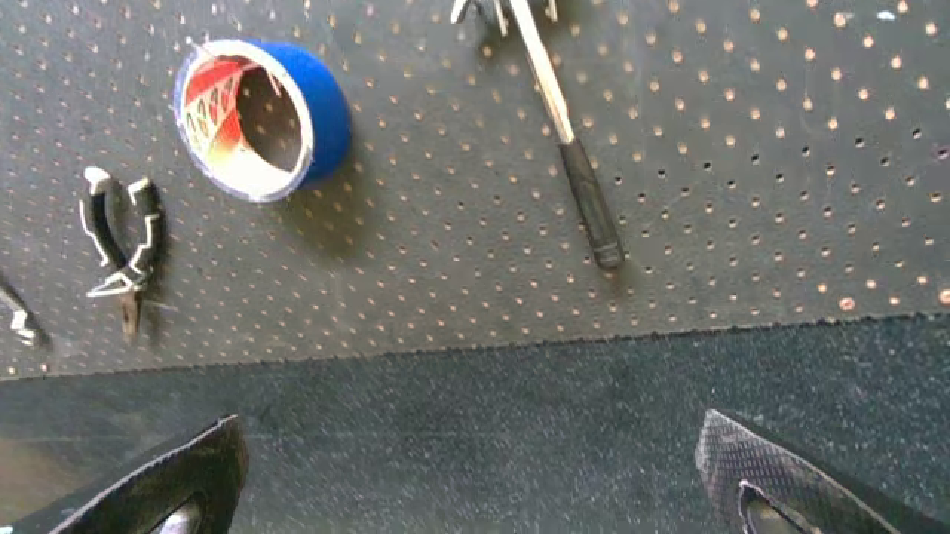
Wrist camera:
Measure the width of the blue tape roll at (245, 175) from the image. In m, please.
About 0.10 m.

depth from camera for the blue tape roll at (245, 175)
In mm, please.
About 330 mm.

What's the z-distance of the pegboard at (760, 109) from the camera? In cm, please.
About 27 cm.

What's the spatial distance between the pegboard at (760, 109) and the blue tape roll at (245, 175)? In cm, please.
About 32 cm.

